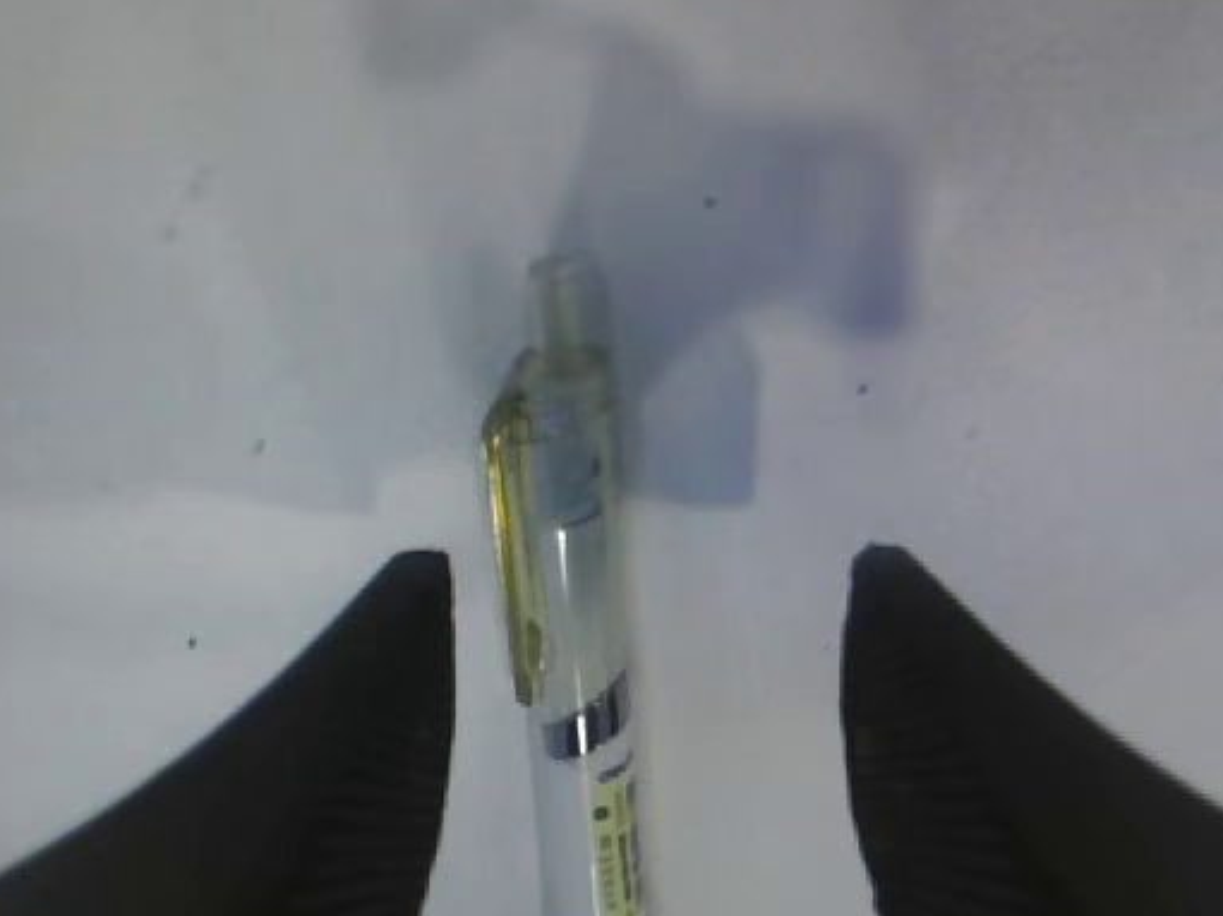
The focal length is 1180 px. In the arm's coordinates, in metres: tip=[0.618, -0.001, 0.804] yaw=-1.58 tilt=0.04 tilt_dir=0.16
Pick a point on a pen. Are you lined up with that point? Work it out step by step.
Pen: pixel (571, 605)
Spot straight below the gripper: (648, 512)
Gap right in the picture ≈ -0.009 m
Gap up in the picture ≈ -0.007 m
Picture right, in the arm's axes = (cos(yaw), sin(yaw)) = (cos(-1.58), sin(-1.58)) = (-0.009, -1.000)
Picture up, in the arm's axes = (-sin(yaw), cos(yaw)) = (1.000, -0.009)
Move = gap right × picture right + gap up × picture up = -0.009 × (-0.009, -1.000) + (-0.007) × (1.000, -0.009) = (-0.007, 0.009) m
Goal = tip + move = (0.618, -0.001) + (-0.007, 0.009) = (0.611, 0.008) m
Length of the move = √((-0.007)² + 0.009²) = 0.011 m
Lined up (within 0.02 m)? 0.011 < 0.02, so yes
